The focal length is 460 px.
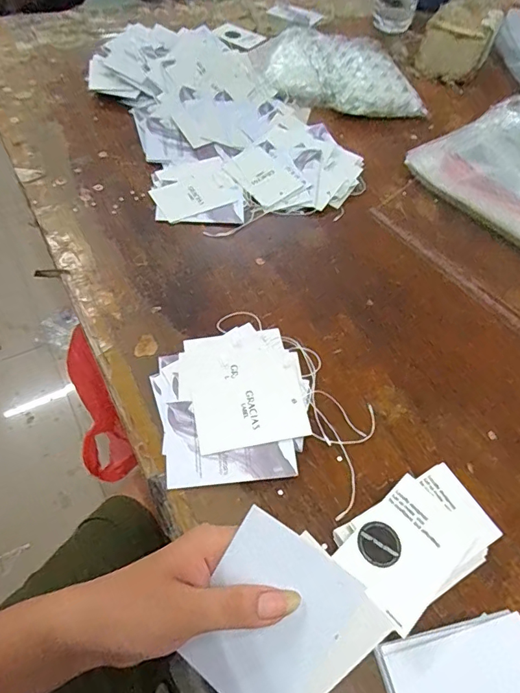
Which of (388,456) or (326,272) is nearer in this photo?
(388,456)

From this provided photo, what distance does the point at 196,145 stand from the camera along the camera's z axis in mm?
604

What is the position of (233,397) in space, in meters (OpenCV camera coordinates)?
(-0.022, 0.043, 0.388)

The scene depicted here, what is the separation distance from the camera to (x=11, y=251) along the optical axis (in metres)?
1.502

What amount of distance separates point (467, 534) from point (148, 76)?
68.4 centimetres

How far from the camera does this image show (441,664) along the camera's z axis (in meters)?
0.291

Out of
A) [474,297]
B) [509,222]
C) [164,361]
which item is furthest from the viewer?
[509,222]

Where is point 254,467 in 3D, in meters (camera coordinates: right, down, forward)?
(-0.004, 0.095, 0.361)

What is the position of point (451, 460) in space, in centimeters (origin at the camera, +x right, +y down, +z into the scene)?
(16.0, 9.5, 38.6)

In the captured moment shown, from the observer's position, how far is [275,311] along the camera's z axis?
0.469 m

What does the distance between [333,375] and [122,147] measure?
0.412 metres

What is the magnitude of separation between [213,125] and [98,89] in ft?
0.663

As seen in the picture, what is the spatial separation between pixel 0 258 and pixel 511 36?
1488mm

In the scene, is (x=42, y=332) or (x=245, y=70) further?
(x=42, y=332)

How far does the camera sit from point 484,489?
374mm

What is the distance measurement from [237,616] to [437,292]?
39.2 cm

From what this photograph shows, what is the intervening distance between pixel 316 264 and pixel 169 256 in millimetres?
162

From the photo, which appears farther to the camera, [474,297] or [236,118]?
[236,118]

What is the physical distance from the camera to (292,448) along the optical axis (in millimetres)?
371

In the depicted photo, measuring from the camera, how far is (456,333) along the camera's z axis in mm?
473

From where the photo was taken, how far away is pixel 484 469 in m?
0.384

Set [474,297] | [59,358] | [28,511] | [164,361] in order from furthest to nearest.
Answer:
[59,358]
[28,511]
[474,297]
[164,361]

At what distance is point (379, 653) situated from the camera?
29.3cm
